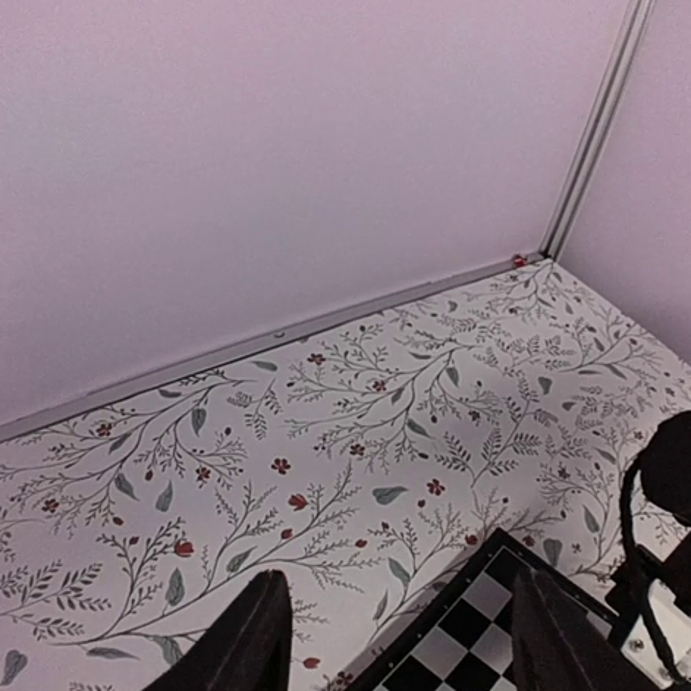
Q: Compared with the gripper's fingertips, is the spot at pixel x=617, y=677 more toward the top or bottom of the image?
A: bottom
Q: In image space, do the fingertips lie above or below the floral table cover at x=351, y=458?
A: below
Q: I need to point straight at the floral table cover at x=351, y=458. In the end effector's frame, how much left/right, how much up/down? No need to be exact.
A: left: 5 centimetres; down: 21 centimetres
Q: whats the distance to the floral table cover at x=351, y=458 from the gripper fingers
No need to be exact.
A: 37 centimetres
